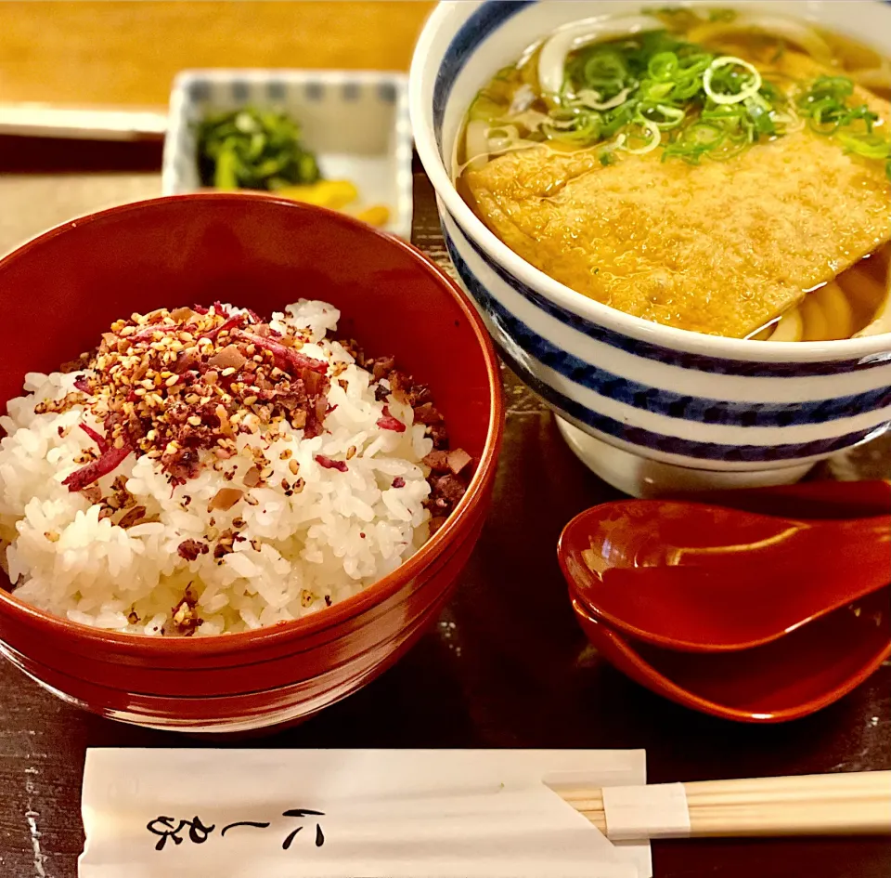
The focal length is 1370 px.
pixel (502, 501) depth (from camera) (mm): 319
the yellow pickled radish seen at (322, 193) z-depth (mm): 513
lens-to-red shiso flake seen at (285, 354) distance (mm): 293
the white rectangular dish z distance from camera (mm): 537
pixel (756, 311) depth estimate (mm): 292
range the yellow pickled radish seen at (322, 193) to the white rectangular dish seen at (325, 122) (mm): 41
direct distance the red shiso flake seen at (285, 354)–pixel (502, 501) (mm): 63
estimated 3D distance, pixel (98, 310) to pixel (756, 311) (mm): 146
